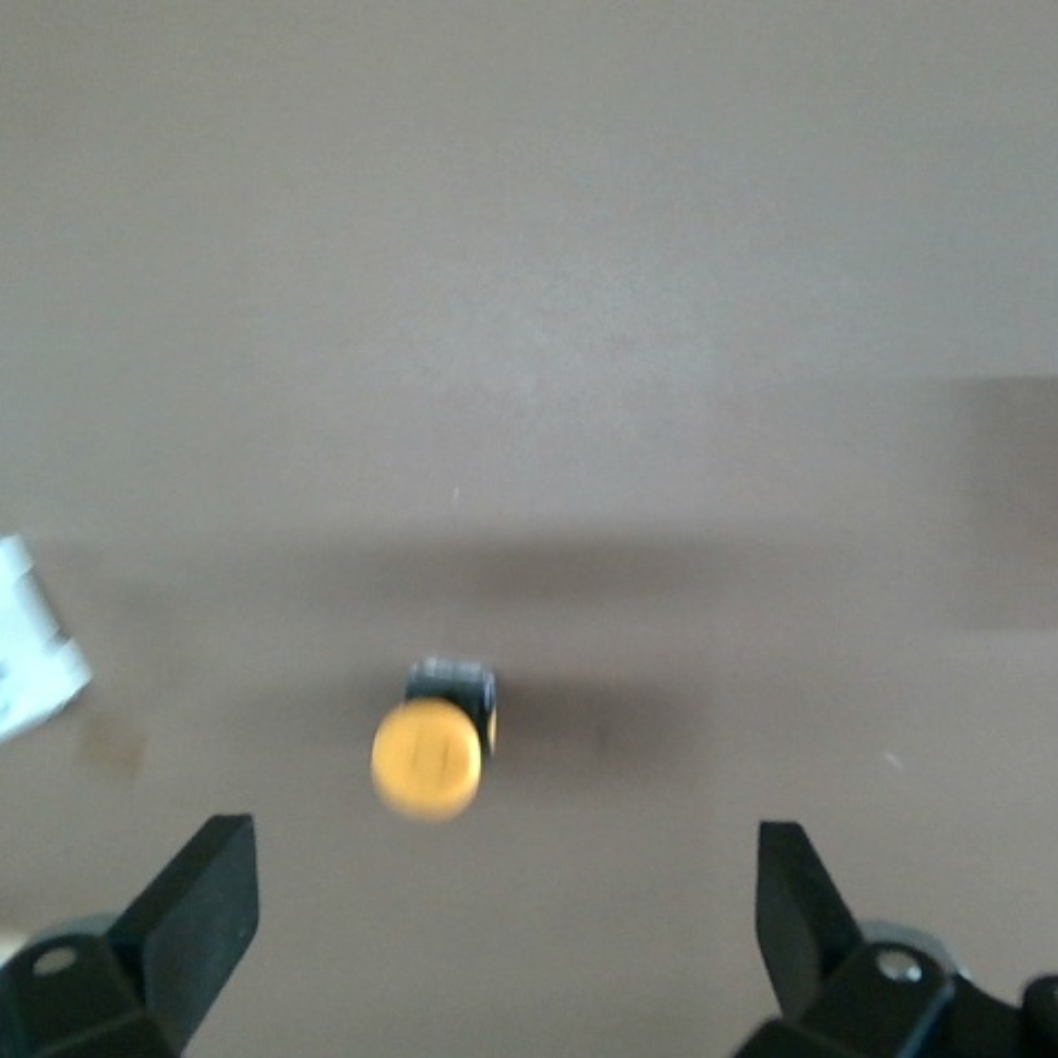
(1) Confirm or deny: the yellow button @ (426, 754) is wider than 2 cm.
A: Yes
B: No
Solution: A: Yes
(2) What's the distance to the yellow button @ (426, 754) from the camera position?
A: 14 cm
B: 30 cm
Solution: B: 30 cm
